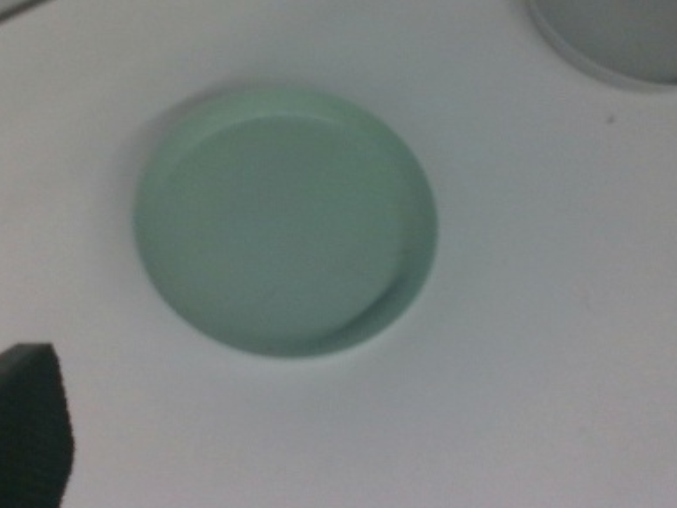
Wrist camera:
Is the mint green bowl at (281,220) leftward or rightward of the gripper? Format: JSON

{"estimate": "left"}

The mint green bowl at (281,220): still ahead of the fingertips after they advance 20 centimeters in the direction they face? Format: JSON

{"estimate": true}

